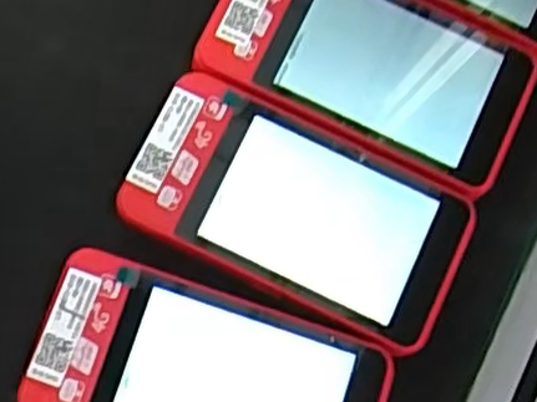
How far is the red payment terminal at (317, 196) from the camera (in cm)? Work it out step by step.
Opposite edges: (146, 136), (451, 288)
Physical span ~ 12.3 cm
Span in pixels = sqrt((451 - 146)**2 + (288 - 136)**2) = 341 px
Focal length ~ 840 px
Depth = focal length * physical span / span in pixels = 840 * 12.3 / 341 = 30.3 cm
